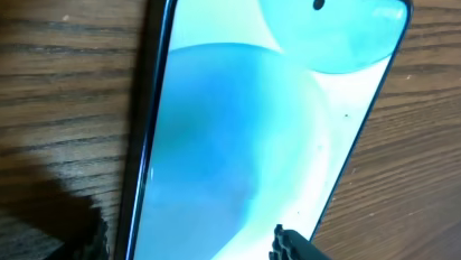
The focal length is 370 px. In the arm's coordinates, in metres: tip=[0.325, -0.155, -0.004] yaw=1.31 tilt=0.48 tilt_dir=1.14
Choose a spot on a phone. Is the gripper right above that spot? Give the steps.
Phone: pixel (273, 39)
Where the gripper would land: (177, 227)
Gap right in the picture ~ 0.024 m
Gap up in the picture ~ 0.051 m
Picture right, in the arm's axes = (cos(yaw), sin(yaw)) = (cos(1.31), sin(1.31)) = (0.258, 0.966)
Picture up, in the arm's axes = (-sin(yaw), cos(yaw)) = (-0.966, 0.258)
Move = gap right * picture right + gap up * picture up = 0.024 * (0.258, 0.966) + 0.051 * (-0.966, 0.258) = (-0.043, 0.036) m
Goal = tip + move = (0.325, -0.155) + (-0.043, 0.036) = (0.282, -0.119) m
Length of the move = sqrt((-0.043)**2 + 0.036**2) = 0.056 m
Lined up (within 0.02 m)? 0.056 >= 0.02, so no
